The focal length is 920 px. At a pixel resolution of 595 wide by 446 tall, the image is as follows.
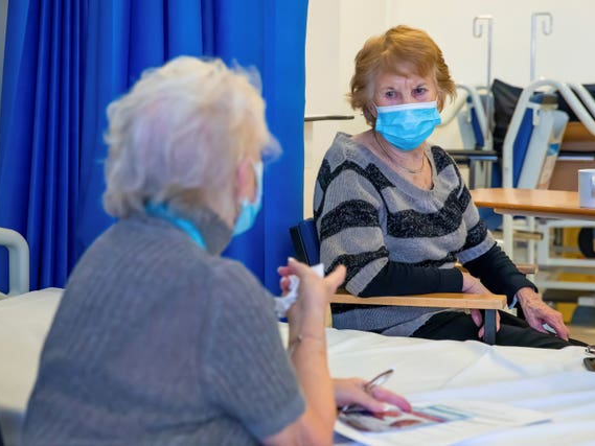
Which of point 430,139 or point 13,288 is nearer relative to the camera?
point 13,288

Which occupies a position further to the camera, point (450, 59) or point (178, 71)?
point (450, 59)

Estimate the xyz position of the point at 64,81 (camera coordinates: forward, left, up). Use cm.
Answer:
(270, 68, 41)

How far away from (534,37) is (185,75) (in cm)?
532

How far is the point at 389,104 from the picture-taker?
2623 millimetres

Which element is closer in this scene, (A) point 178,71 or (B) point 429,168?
(A) point 178,71

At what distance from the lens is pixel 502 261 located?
2773 millimetres

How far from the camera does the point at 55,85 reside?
2.69 meters

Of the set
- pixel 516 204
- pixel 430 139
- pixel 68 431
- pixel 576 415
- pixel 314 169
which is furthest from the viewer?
pixel 430 139

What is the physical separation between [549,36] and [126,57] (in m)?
4.39

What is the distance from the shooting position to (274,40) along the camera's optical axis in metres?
2.80

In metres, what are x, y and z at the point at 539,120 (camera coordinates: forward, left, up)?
(5.09, -1.35, 0.57)

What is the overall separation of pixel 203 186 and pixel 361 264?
1289 millimetres

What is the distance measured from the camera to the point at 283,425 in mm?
1154

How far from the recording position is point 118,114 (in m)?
1.21

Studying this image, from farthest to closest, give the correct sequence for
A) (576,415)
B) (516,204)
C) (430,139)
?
(430,139) → (516,204) → (576,415)

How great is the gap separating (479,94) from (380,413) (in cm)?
457

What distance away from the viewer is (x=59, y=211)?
2741mm

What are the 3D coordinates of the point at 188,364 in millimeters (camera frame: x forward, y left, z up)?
(1108, 131, -170)

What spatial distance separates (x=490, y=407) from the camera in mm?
1641

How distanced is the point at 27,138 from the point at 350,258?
1.04 meters

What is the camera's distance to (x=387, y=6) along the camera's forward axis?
608 centimetres

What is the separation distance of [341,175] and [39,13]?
1.04 metres
